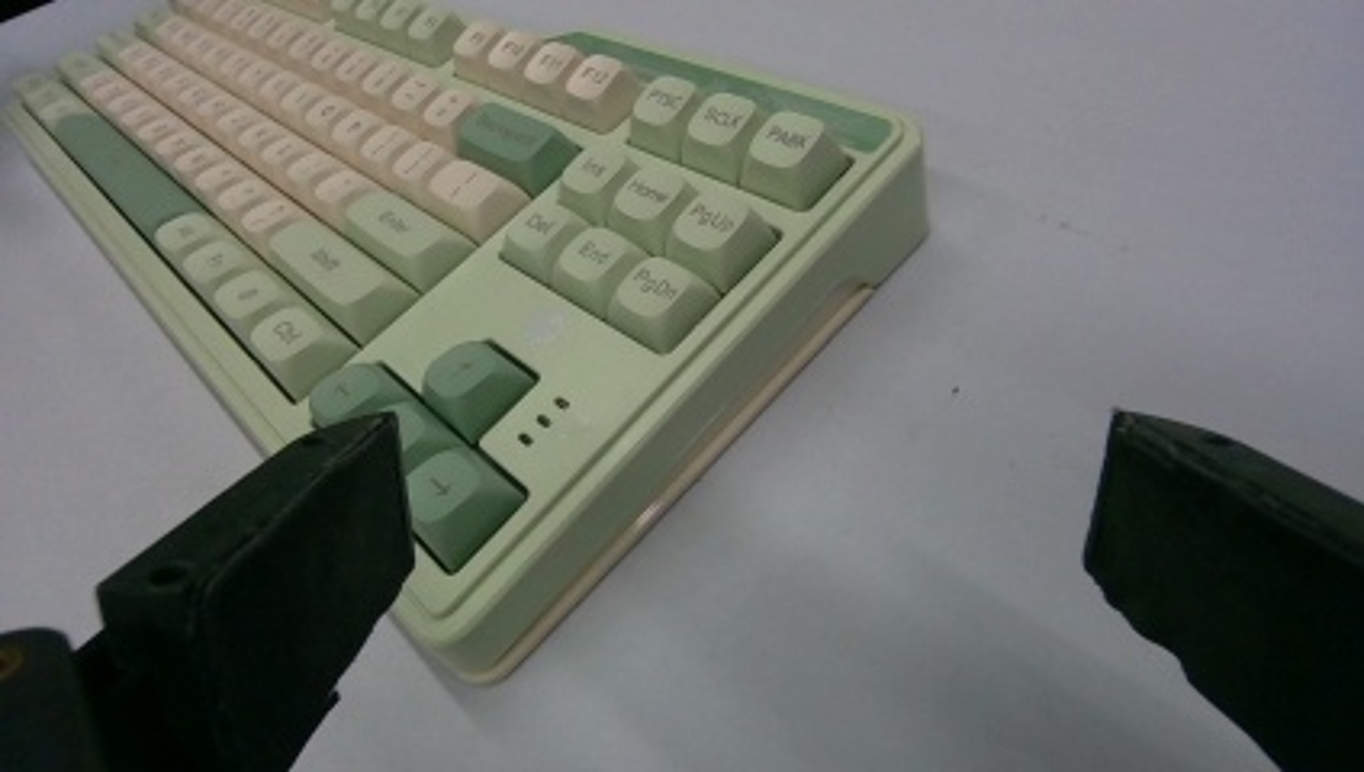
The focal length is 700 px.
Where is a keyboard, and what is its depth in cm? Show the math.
Pixel: (400, 207)
Edges: (225, 407), (667, 48)
Span in pixels = sqrt((667 - 225)^2 + (407 - 48)^2) = 569 px
Physical span: about 15.0 cm
Distance = focal length * physical span / span in pixels = 700 * 15.0 / 569 = 18.5 cm
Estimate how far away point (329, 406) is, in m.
0.14
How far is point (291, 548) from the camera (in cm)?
6.7
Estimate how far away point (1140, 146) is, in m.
0.19
